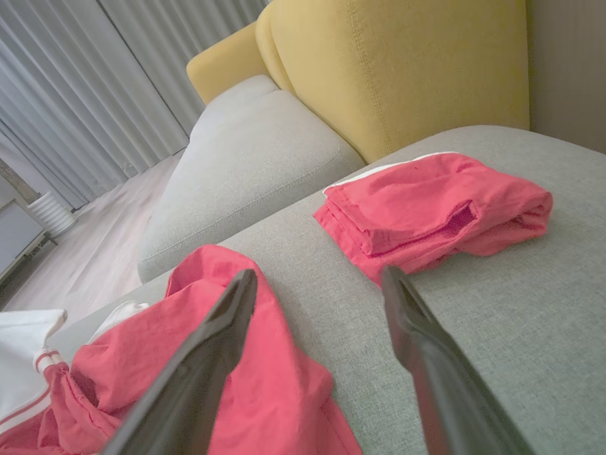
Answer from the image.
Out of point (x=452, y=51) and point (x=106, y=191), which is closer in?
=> point (x=452, y=51)
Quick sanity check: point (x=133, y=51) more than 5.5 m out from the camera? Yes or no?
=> no
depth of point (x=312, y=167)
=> 0.65 m
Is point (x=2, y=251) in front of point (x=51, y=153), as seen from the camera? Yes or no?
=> yes
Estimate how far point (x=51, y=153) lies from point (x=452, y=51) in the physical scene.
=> 4.23 m
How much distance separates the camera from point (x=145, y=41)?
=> 3.18 m
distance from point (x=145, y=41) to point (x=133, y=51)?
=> 0.16 m
